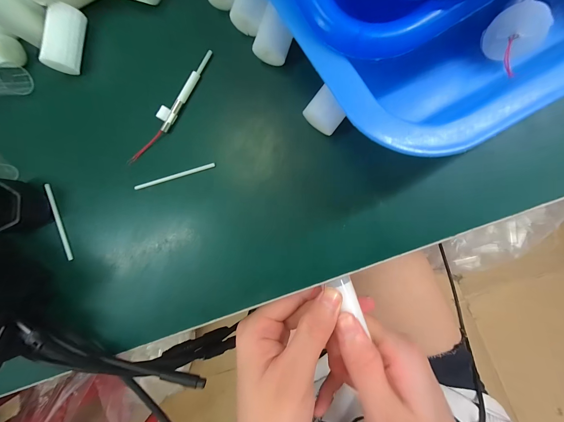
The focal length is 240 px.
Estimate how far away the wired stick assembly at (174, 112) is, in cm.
16.2
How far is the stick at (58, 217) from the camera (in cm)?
17.9
